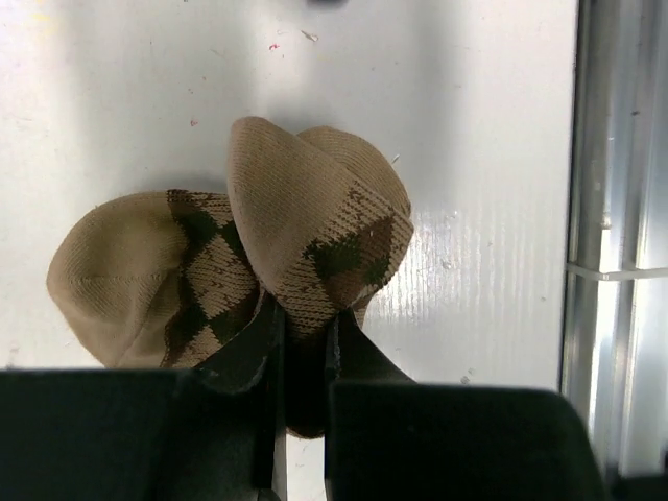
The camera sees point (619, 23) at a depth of 16.6 cm.
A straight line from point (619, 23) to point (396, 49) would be 9.4 cm long.
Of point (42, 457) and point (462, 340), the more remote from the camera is point (462, 340).
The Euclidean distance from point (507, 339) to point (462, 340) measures 2.1 cm.
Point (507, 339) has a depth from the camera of 18.5 cm.
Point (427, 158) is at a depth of 16.8 cm.
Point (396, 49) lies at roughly 16.0 cm from the camera.
